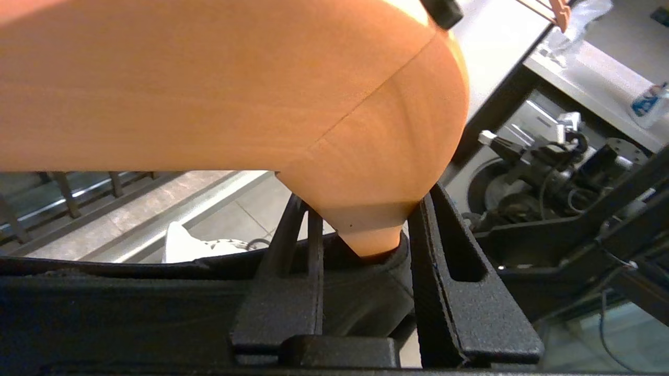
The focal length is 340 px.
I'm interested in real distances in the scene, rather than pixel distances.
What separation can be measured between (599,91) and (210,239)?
1.734m

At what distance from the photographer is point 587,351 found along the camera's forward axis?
5.087 feet

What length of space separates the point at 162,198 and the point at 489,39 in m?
1.329

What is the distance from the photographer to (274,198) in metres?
1.710

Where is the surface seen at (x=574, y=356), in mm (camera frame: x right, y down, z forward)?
(1096, 757, 1555)

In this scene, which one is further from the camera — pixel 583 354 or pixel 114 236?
pixel 583 354

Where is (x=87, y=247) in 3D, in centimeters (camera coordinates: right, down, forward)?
(-75.4, 16.8, 102.3)

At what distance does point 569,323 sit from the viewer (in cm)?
170.2

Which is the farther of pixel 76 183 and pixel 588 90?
pixel 588 90

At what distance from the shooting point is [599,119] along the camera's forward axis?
1334mm

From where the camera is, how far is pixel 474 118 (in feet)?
4.758

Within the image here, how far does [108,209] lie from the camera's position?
3.569 feet

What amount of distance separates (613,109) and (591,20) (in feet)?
1.484

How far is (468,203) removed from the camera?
5.418 ft

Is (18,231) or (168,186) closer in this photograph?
(18,231)

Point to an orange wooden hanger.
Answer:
(235, 89)

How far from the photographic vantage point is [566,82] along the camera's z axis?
52.48 inches

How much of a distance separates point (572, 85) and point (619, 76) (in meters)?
0.471
